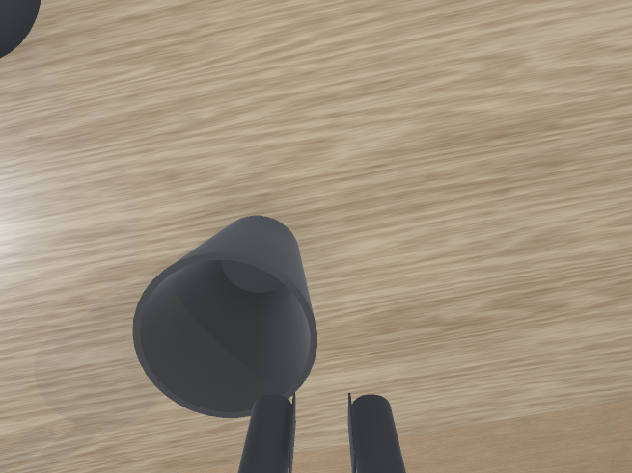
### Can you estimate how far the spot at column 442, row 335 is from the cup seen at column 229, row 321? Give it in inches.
5.7

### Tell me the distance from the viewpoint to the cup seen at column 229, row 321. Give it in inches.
10.4

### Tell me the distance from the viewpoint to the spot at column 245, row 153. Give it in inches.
11.0

